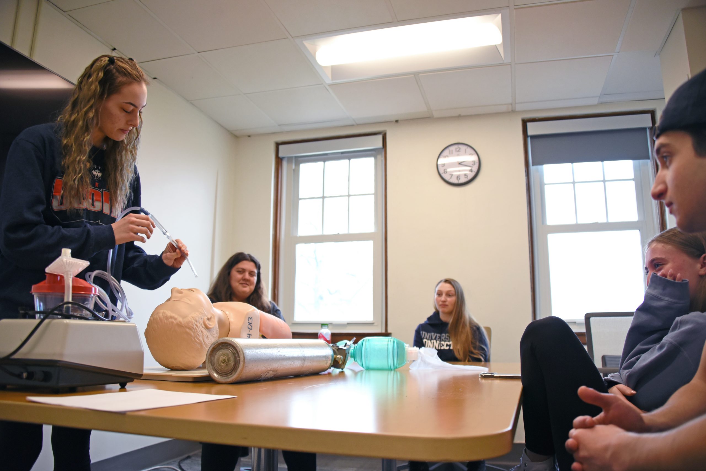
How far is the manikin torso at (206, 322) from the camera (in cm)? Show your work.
Endpoints: (157, 361), (283, 320)
True span ≈ 30.0 cm
Span in pixels = √((283 − 157)² + (361 − 320)²) = 133 px
Focal length ≈ 480 px
Depth = focal length × true span / span in pixels = 480 × 30.0 / 133 = 108.3 cm
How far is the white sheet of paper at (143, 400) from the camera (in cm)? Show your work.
Endpoints: (27, 398), (234, 396)
True span ≈ 29.1 cm
Span in pixels = √((234 − 27)² + (398 − 396)²) = 207 px
Depth = focal length × true span / span in pixels = 480 × 29.1 / 207 = 67.5 cm
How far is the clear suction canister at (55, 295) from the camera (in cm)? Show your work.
Endpoints: (31, 289), (96, 297)
True span ≈ 12.1 cm
Span in pixels = √((96 − 31)² + (297 − 289)²) = 65 px
Depth = focal length × true span / span in pixels = 480 × 12.1 / 65 = 89.4 cm
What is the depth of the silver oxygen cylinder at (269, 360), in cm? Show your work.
Endpoints: (205, 359), (333, 359)
True span ≈ 26.2 cm
Span in pixels = 333 − 205 = 128 px
Depth = focal length × true span / span in pixels = 480 × 26.2 / 128 = 98.2 cm
